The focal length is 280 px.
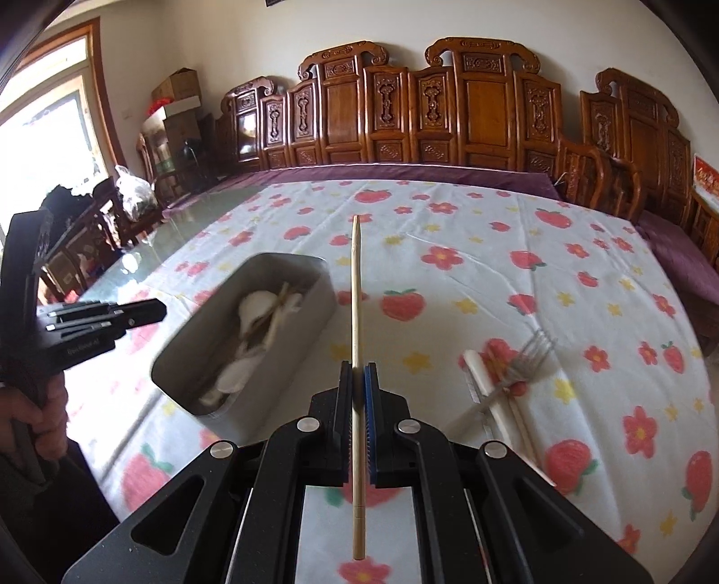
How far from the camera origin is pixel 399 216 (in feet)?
1.571

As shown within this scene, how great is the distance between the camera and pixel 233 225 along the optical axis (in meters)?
0.589

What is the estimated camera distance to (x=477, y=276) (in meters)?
0.329

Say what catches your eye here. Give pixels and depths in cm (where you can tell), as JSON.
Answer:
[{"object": "tin", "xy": [287, 341], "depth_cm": 23.9}, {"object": "worktop", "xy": [494, 279], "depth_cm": 32.0}, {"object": "chopstick", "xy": [356, 315]}]

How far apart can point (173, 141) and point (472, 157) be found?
1.887 m

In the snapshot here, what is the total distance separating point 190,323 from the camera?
0.868 ft

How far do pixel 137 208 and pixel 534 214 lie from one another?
2077 mm

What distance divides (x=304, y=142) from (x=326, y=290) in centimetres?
140.7

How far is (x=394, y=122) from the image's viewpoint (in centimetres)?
110.1

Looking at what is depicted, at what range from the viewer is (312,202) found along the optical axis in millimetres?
594

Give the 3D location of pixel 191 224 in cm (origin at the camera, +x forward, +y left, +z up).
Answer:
(67.7, 48.4, 22.8)

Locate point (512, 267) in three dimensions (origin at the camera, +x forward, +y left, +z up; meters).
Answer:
(0.331, -0.209, 0.048)

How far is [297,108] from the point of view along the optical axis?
1261 mm

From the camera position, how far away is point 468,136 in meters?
0.990

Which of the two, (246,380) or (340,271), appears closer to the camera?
(246,380)

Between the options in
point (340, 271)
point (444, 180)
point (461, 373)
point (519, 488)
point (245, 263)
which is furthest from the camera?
point (444, 180)

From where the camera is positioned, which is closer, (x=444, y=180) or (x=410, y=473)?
(x=410, y=473)

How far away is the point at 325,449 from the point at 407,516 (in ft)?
0.463
